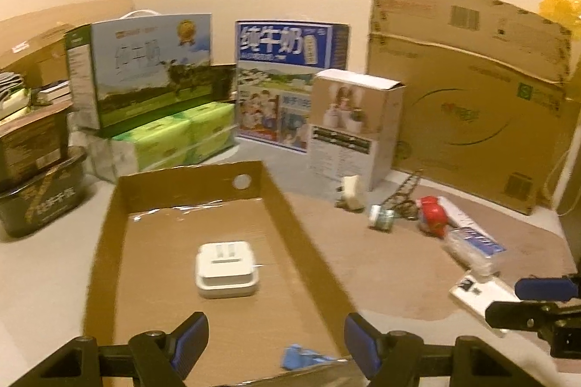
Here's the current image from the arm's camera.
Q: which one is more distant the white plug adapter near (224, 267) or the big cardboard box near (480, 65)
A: The big cardboard box.
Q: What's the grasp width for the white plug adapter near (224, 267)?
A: About 6.3 centimetres.
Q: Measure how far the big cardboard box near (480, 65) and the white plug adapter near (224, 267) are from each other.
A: About 54.2 centimetres.
